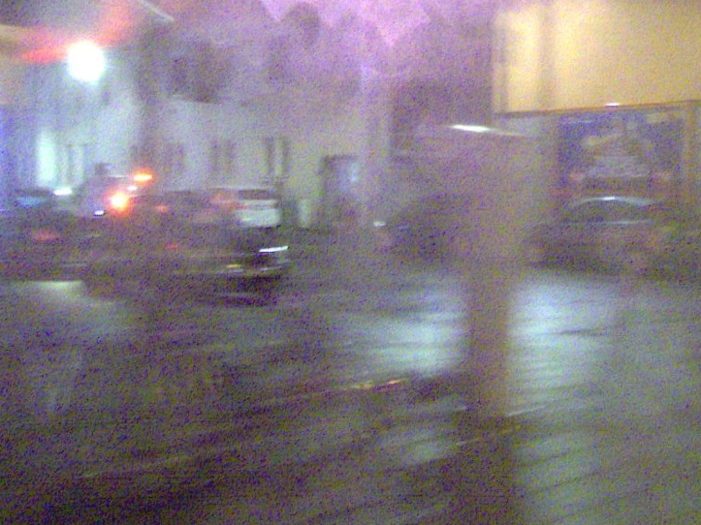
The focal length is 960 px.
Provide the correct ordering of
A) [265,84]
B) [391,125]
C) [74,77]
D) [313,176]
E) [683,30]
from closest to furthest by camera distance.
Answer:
[683,30], [391,125], [313,176], [265,84], [74,77]

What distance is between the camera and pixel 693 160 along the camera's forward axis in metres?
21.1

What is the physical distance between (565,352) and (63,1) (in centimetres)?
664

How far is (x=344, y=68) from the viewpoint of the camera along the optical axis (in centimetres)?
3248

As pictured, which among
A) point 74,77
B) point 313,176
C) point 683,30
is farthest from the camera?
point 74,77

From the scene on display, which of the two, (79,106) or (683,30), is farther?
(79,106)

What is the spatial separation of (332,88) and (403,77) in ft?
10.3

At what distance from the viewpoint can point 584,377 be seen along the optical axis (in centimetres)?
2343

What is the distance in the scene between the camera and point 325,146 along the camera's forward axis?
109ft

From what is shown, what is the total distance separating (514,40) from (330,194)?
10.6 metres

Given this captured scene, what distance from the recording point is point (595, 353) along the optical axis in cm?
872

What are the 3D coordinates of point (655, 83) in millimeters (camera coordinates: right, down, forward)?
(6943, -3915, 21544)

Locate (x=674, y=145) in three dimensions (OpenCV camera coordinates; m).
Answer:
(7.27, -2.54, 21.35)

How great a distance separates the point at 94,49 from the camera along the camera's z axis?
161ft

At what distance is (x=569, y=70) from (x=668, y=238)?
7.13m

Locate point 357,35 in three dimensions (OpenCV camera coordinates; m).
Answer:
(0.24, -7.24, 31.49)

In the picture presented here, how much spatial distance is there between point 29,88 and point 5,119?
50117mm

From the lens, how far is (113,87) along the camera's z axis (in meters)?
47.3

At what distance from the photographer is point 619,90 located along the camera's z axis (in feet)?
73.4

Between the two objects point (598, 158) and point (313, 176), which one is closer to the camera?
point (598, 158)

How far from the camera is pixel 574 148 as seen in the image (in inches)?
925

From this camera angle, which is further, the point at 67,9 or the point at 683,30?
the point at 683,30

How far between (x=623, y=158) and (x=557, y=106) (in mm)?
1958
